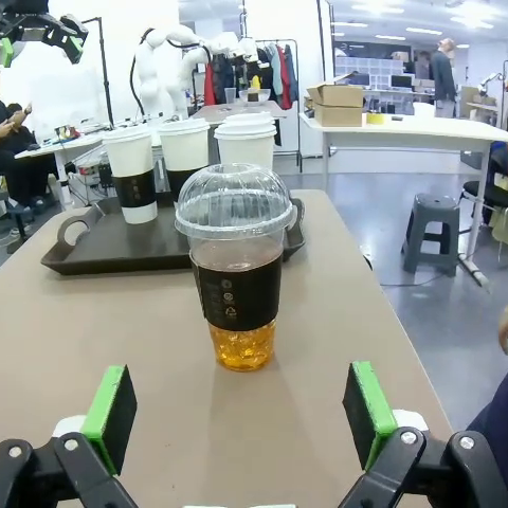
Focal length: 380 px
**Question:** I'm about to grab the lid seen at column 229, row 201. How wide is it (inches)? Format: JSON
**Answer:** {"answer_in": 3.3}

